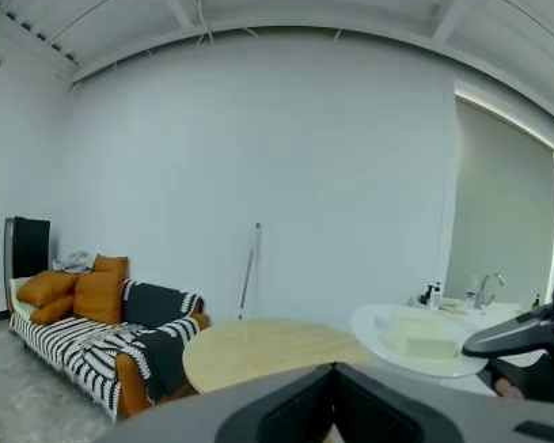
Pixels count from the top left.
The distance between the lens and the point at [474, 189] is 41.5 in.
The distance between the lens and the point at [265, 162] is 51.7 in.
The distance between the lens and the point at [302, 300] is 45.9 in.
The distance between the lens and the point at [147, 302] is 51.3 in.
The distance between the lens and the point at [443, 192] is 41.4 in.
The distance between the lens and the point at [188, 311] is 47.8 in.
